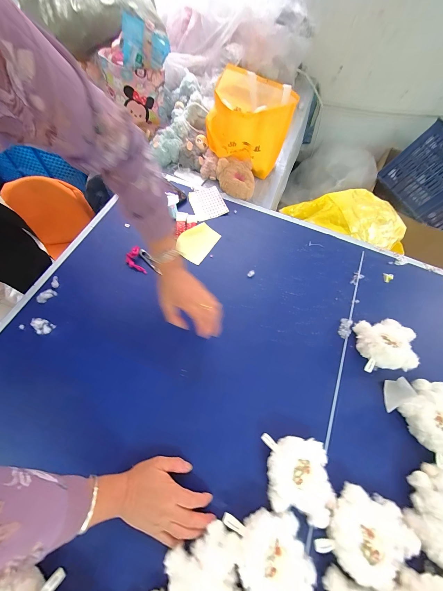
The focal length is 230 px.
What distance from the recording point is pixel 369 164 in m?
1.153

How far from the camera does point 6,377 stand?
0.479 meters

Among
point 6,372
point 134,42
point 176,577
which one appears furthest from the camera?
point 134,42

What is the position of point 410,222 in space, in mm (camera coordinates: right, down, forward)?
(869, -334, 1039)

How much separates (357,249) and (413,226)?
635mm

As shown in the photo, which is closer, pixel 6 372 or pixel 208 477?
pixel 208 477

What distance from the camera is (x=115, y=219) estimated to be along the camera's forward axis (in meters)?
0.653

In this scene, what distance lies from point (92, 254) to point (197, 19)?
33.94 inches

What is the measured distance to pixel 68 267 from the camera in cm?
60.1

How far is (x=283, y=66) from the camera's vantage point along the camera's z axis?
0.927 meters

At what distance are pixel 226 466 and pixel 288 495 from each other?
114 millimetres

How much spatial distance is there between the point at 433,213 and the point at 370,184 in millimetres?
324

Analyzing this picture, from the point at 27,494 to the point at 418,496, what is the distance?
1.965 ft

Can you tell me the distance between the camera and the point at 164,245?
1.375 ft

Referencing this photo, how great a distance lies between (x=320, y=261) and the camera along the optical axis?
2.113ft

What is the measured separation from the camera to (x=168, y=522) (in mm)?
365

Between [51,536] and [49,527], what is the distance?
0.015m

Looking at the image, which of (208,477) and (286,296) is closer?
(208,477)

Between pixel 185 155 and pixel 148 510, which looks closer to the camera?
pixel 148 510

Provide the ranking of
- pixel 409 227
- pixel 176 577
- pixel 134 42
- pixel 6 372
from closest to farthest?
1. pixel 176 577
2. pixel 6 372
3. pixel 134 42
4. pixel 409 227

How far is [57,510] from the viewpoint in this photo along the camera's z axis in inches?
10.92

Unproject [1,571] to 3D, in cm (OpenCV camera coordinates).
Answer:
(-23.0, 28.8, 23.7)

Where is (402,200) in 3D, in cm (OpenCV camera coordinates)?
(84.7, -44.5, 106.2)
